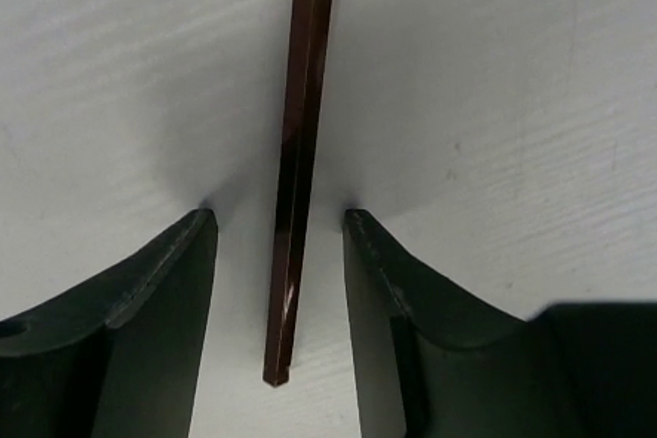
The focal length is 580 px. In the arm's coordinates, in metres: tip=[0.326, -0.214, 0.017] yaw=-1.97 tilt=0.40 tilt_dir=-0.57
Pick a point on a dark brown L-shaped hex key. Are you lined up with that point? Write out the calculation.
Dark brown L-shaped hex key: pixel (300, 128)
Going straight down, the gripper lands at: (278, 219)
Offset right in the image ≈ 0.006 m
Offset up in the image ≈ 0.027 m
Image right, in the arm's axes = (cos(yaw), sin(yaw)) = (cos(-1.97), sin(-1.97)) = (-0.389, -0.921)
Image up, in the arm's axes = (-sin(yaw), cos(yaw)) = (0.921, -0.389)
Move = offset right × image right + offset up × image up = 0.006 × (-0.389, -0.921) + 0.027 × (0.921, -0.389) = (0.023, -0.016) m
Target = tip + move = (0.326, -0.214) + (0.023, -0.016) = (0.349, -0.230) m
Distance to move = √(0.023² + (-0.016)²) = 0.028 m
Lined up (within 0.02 m)? 0.028 ≥ 0.02, so no
